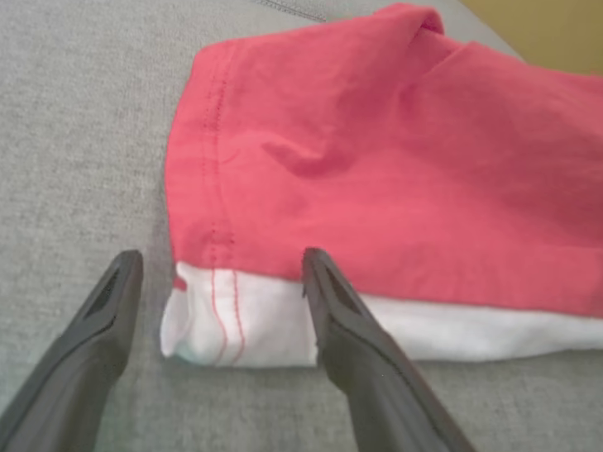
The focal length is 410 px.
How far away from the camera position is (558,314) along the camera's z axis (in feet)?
0.485

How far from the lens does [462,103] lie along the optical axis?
0.589ft

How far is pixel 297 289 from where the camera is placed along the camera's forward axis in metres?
0.115

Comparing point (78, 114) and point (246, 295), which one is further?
point (78, 114)

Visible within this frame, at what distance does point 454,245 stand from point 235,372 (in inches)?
3.51

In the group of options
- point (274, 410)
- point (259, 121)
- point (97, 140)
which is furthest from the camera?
point (259, 121)

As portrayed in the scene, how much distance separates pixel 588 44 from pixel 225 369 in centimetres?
85.5

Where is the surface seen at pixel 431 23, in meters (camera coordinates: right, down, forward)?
(0.054, -0.086, 0.183)

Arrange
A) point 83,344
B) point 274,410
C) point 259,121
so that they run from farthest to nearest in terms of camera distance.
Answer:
1. point 259,121
2. point 274,410
3. point 83,344

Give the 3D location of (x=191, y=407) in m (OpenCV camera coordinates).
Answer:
(-0.025, 0.042, 0.089)

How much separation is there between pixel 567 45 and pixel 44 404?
3.008ft

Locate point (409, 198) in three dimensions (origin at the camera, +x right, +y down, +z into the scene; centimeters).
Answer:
(4.1, -1.1, 16.7)

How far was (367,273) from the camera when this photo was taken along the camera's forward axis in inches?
5.01

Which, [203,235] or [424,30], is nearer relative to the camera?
[203,235]

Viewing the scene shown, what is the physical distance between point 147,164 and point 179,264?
48 millimetres

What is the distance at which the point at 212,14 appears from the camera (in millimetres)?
242

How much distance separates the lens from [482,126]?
0.589ft

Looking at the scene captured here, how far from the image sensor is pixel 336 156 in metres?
0.161

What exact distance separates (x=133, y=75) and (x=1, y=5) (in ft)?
0.249

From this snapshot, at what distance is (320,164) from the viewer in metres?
0.156

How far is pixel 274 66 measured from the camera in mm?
160

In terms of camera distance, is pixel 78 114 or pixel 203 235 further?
pixel 78 114

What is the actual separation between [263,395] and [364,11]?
568 millimetres
